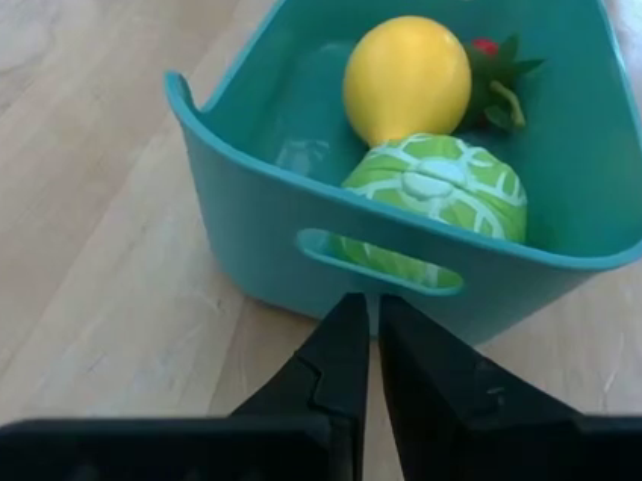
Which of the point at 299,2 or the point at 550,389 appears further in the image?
the point at 299,2

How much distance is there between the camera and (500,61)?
175mm

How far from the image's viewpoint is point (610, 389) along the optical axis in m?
0.138

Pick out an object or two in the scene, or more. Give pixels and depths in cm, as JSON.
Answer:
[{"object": "light-green ball", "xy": [439, 198], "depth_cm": 11.4}]

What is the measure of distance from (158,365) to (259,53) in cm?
9.0

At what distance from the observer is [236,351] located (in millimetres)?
126

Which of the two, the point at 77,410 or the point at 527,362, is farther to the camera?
the point at 527,362

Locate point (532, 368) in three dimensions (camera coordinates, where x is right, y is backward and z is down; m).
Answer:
(0.060, -0.138, 0.036)

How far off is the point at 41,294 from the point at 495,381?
112mm

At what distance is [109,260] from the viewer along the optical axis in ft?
0.443

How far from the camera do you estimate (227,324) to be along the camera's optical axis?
130 mm

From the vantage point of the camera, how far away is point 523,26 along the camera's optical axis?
18.0 cm

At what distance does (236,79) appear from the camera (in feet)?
0.417

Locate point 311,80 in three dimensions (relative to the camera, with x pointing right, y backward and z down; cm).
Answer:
(-0.4, -19.0, -6.2)

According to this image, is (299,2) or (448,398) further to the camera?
(299,2)

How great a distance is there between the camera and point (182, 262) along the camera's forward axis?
13.9 centimetres

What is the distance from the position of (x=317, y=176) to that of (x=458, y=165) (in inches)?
2.23

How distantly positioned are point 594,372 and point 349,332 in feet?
0.315
